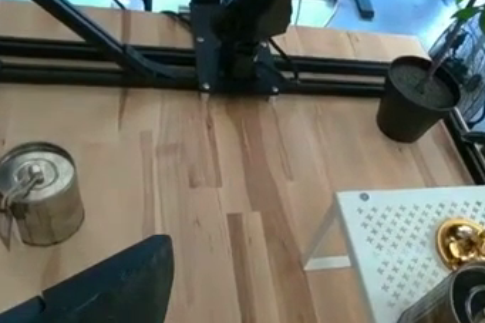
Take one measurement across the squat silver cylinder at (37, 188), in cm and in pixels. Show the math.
True span ≈ 11.5 cm
Edges: (33, 142), (42, 246)
Apparent span = √((42 − 33)² + (246 − 142)²) = 104 px
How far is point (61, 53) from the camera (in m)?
0.67
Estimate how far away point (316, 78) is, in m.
0.79
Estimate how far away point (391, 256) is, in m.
0.43
